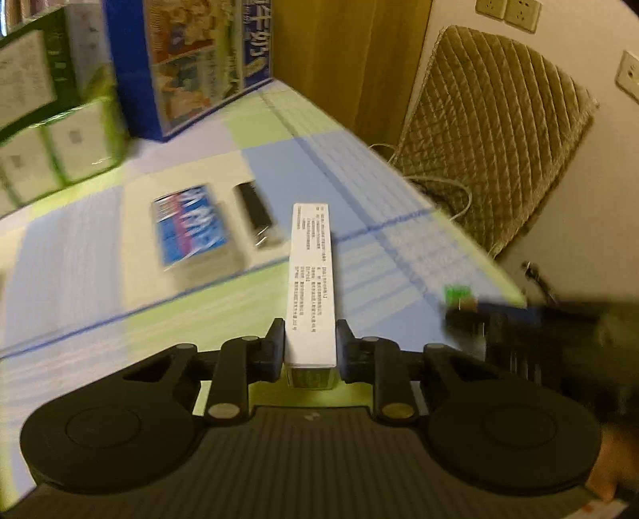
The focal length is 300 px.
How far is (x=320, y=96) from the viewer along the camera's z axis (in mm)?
646

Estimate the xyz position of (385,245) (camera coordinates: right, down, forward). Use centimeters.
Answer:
(6.5, -0.7, 25.7)

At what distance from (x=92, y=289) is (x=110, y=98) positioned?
0.785ft

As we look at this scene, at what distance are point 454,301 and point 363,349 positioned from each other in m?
0.116

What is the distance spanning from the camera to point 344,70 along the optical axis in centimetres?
62.0

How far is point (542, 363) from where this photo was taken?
0.082 metres

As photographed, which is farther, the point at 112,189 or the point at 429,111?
the point at 429,111

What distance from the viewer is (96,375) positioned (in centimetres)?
15.7

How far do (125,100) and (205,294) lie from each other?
308 millimetres

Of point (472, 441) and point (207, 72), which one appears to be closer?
point (472, 441)

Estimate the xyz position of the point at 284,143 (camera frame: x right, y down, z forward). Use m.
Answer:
(-0.034, -0.136, 0.352)

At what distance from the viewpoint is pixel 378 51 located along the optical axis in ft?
2.040

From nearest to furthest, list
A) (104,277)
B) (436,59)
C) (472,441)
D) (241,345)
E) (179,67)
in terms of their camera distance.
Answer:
(472,441), (241,345), (104,277), (179,67), (436,59)

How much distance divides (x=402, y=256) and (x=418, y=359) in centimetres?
16.9

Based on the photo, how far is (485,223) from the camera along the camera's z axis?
633mm

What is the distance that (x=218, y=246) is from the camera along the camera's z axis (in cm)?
20.0

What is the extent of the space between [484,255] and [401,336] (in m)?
0.134

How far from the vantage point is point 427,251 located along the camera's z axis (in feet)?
0.844

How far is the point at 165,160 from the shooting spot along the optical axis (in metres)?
0.316

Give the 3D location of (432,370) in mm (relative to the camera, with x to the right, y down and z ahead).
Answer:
(36, 35, 79)

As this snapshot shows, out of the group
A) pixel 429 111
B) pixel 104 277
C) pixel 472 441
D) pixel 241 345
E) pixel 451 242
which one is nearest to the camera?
pixel 472 441

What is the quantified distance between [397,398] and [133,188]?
1.065 ft

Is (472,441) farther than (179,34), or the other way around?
(179,34)
